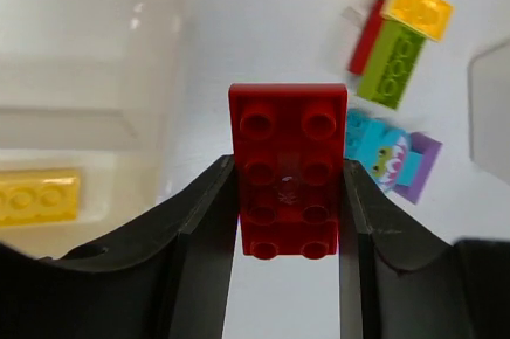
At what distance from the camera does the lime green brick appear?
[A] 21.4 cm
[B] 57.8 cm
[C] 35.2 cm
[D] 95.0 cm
[C] 35.2 cm
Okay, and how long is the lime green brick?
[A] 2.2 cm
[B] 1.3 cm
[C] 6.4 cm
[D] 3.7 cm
[C] 6.4 cm
